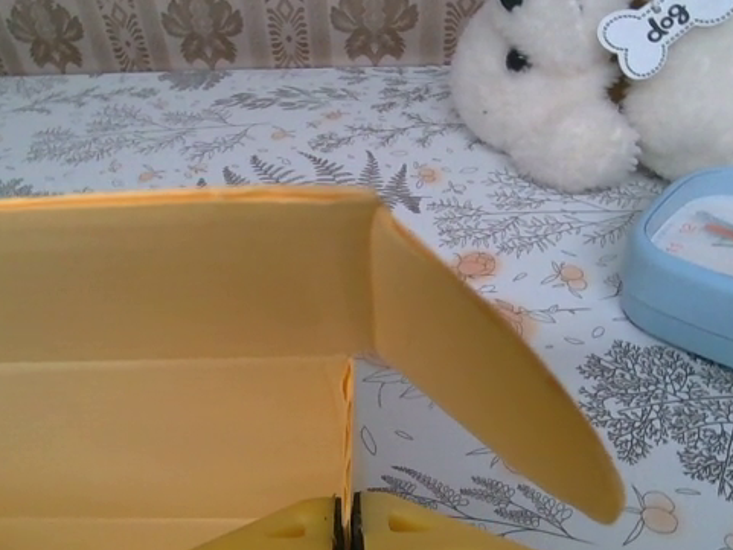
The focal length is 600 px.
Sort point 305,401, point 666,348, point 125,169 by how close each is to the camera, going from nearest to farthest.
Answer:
point 305,401, point 666,348, point 125,169

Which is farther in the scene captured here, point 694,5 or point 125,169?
point 125,169

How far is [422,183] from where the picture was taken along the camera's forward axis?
1.142ft

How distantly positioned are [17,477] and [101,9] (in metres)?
0.465

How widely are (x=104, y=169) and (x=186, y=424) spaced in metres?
0.309

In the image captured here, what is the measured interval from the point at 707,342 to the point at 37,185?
37.5 cm

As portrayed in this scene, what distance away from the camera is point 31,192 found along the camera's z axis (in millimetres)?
360

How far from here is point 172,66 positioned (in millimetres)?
516

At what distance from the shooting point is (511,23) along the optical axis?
1.000 ft

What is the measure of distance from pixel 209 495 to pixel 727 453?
18.5cm

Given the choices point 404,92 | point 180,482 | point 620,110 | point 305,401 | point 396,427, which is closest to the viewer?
point 305,401

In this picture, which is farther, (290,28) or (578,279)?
(290,28)

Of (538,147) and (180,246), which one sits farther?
(538,147)

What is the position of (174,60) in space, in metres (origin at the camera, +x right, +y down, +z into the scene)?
(-0.166, -0.186, 0.513)

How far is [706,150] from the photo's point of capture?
289 mm

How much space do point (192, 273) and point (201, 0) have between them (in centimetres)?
47.3

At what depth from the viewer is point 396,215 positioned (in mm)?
327

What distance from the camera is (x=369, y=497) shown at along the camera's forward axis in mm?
86

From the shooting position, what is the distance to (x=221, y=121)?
41.4 centimetres

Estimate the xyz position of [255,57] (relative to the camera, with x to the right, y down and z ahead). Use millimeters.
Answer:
(-94, -184, 505)

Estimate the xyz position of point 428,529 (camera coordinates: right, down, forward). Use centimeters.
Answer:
(0.8, 3.3, 7.6)

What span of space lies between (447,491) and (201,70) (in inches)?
15.51

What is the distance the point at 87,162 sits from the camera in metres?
0.383
